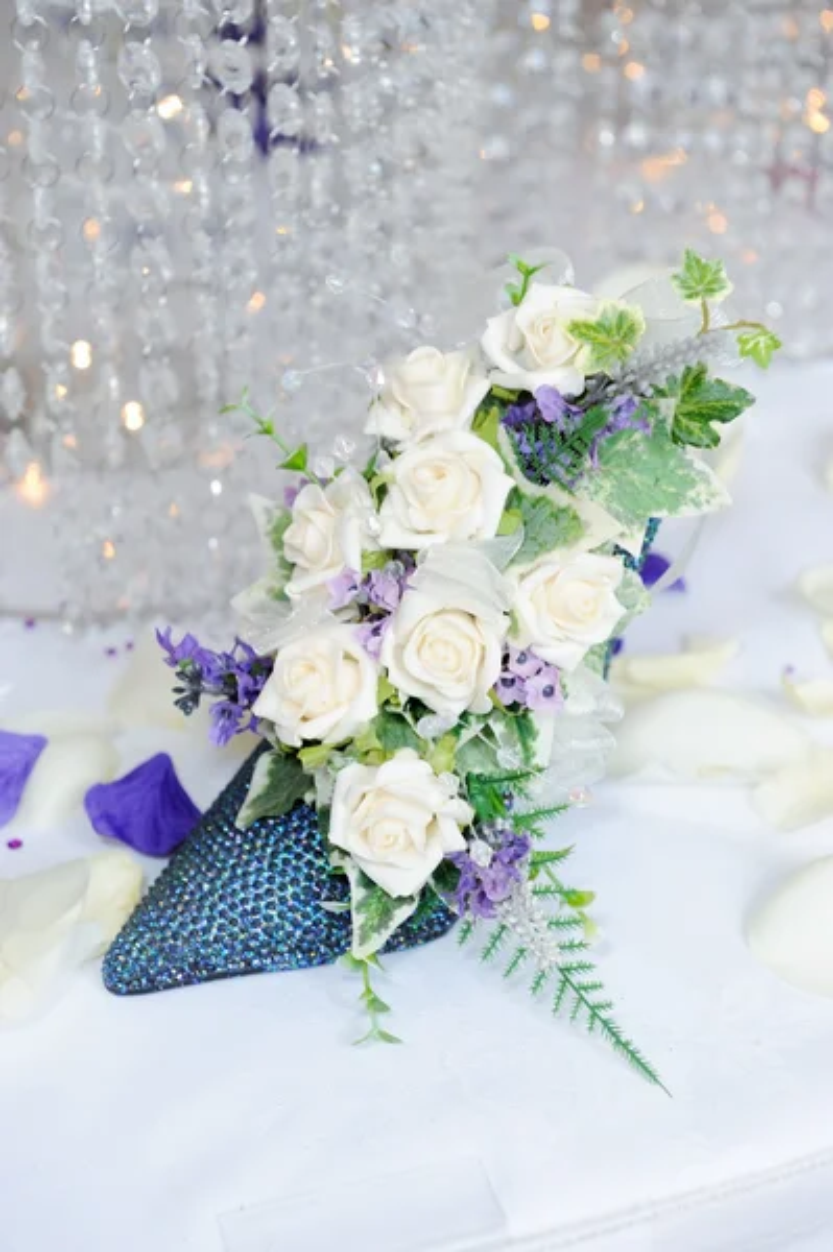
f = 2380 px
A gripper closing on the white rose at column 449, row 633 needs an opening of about 3.2 centimeters.
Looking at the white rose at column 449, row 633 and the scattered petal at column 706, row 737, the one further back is the scattered petal.
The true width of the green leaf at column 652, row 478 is 4.0 centimeters.
